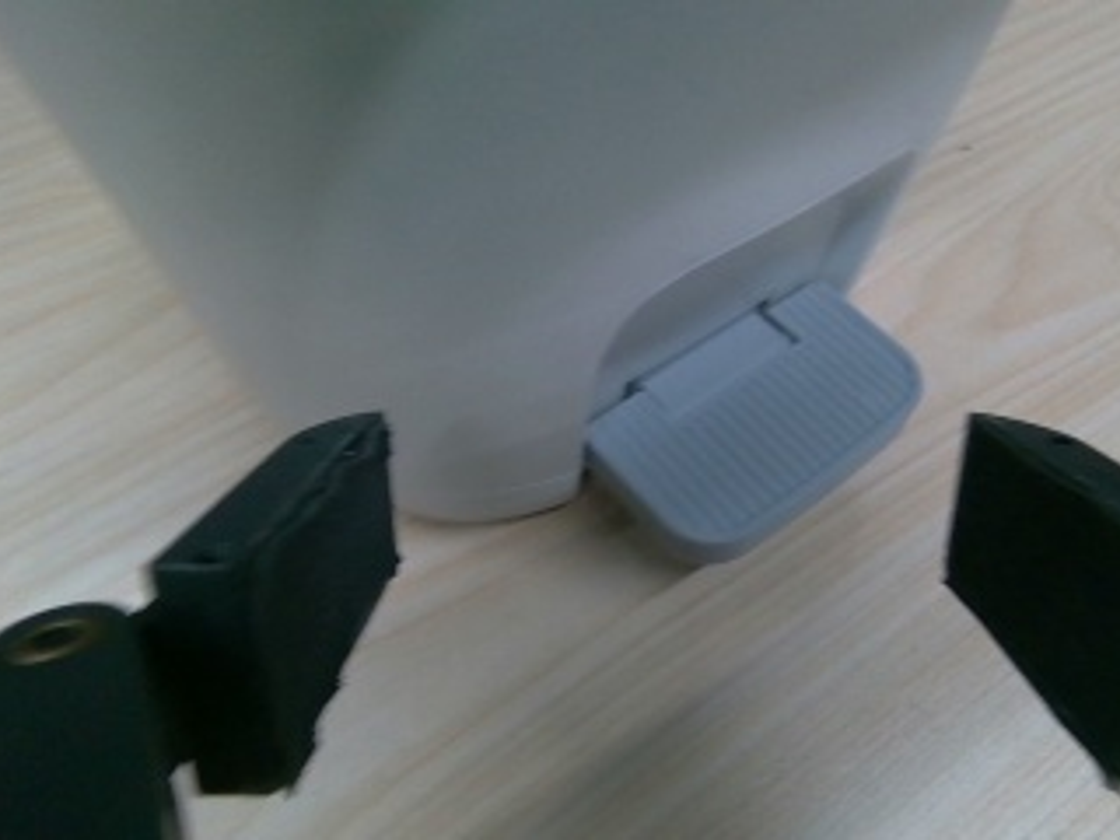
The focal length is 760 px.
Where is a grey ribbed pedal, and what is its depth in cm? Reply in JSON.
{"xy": [750, 425], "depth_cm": 15.1}
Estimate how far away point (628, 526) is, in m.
0.172
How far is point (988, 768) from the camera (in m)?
0.150
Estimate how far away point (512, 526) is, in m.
0.170
